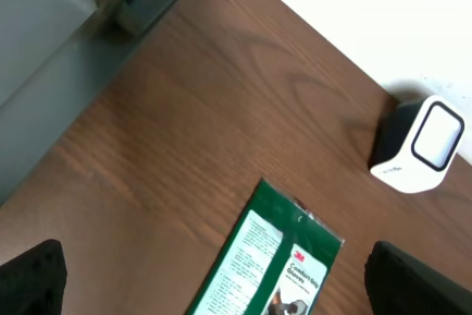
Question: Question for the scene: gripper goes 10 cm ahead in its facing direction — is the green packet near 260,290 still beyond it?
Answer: Yes

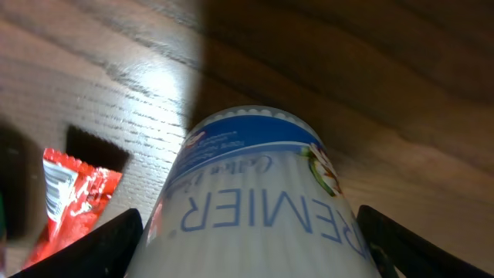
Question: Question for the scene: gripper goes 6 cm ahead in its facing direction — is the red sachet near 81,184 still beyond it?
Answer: No

